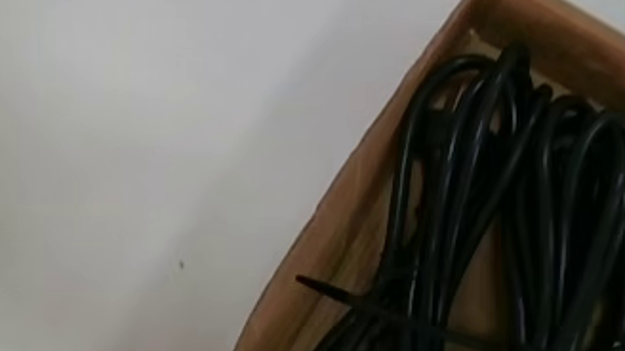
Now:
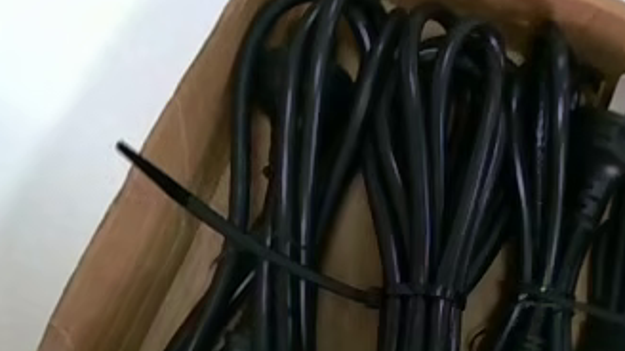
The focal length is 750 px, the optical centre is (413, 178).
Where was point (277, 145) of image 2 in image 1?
[429, 193]
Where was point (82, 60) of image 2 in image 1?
[269, 89]
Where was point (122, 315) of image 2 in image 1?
[292, 315]
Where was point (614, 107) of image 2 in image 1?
out of view
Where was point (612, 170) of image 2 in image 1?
out of view
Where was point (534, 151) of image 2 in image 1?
out of view
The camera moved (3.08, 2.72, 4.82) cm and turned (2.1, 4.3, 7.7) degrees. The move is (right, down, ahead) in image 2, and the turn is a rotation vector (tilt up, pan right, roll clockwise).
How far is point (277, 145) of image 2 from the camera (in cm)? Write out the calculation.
In image 1: (429, 193)
Lens distortion: small
With the camera's turn undone = (429, 193) rotated by (-2.1, -4.3, -7.7) degrees = (377, 222)
Disparity in x = 377 - 277 = 100 px
Pixels from centre = 377 - 413 = -36 px
Depth = (focal length * move right - pixels from centre * move ahead) / disparity = (750 * 3.08 - (-36) * 4.82) / 100 = (2310 - (-173.52)) / 100 = 2483.52 / 100 = 24.8 cm
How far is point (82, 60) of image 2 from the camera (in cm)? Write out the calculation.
In image 1: (269, 89)
Lens distortion: small
With the camera's turn undone = (269, 89) rotated by (-2.1, -4.3, -7.7) degrees = (201, 140)
Disparity in x = 201 - 82 = 119 px
Pixels from centre = 201 - 413 = -212 px
Depth = (focal length * move right - pixels from centre * move ahead) / disparity = (750 * 3.08 - (-212) * 4.82) / 119 = (2310 - (-1021.84)) / 119 = 3331.84 / 119 = 28.0 cm
